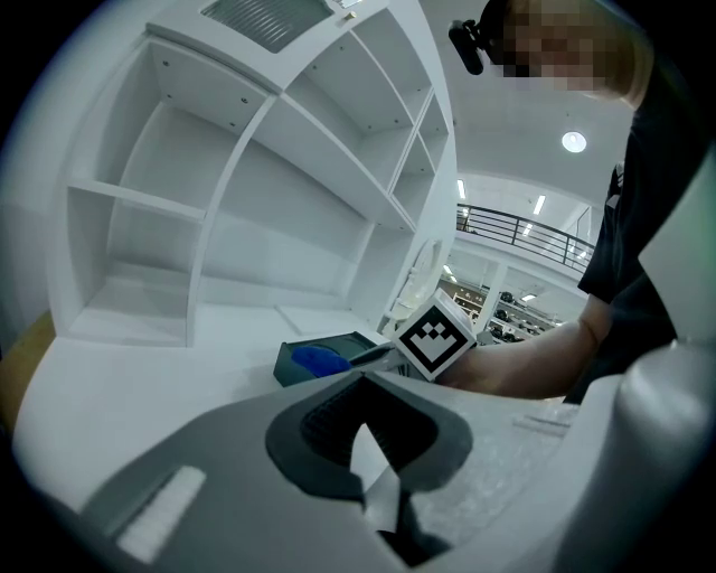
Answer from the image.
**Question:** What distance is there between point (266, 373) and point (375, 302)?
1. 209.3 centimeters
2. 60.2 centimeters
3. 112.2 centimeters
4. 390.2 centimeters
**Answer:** 2. 60.2 centimeters

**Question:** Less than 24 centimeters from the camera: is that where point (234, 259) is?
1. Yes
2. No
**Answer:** 2. No

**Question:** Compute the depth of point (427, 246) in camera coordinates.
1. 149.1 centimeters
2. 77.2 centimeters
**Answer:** 1. 149.1 centimeters

